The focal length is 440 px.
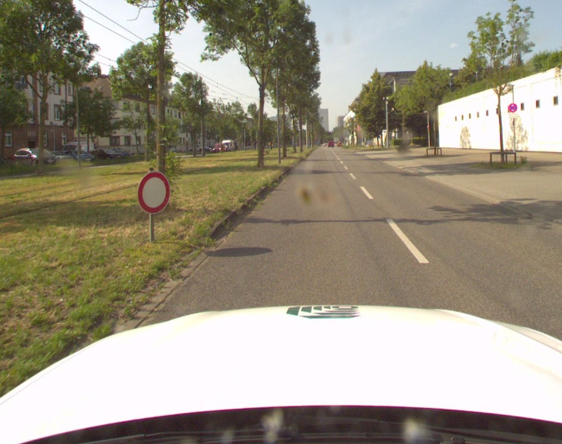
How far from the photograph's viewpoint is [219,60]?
20.3 metres

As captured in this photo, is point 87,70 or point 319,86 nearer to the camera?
point 87,70

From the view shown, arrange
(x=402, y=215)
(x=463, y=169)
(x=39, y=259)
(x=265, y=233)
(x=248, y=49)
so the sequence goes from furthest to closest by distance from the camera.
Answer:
(x=248, y=49), (x=463, y=169), (x=402, y=215), (x=265, y=233), (x=39, y=259)

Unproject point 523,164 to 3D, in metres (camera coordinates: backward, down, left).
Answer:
(-18.78, -2.47, -10.99)

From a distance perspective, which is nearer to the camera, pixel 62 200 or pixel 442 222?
pixel 442 222

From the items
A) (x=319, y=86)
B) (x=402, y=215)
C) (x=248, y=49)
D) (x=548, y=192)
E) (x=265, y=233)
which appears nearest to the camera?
(x=265, y=233)

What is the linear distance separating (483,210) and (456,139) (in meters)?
43.0

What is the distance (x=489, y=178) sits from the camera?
49.8 feet

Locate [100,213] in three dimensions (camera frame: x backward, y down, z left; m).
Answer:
(-9.01, -0.22, 3.49)

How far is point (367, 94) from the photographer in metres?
61.3

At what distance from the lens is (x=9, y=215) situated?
962 centimetres

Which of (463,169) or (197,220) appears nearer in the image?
(197,220)

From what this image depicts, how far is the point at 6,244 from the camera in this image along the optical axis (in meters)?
6.68

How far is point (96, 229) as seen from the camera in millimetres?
7401

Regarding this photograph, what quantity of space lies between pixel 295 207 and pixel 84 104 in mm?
44127

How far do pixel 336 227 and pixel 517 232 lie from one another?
2987mm

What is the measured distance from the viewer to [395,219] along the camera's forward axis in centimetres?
841

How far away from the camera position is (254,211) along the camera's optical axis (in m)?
9.73

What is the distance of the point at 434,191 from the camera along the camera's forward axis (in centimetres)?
1269

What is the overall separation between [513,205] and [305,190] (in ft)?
19.7

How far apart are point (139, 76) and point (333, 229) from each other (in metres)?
29.6

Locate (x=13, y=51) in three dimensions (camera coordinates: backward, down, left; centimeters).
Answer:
(-2223, -855, 1349)

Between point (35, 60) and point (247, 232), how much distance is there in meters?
22.5
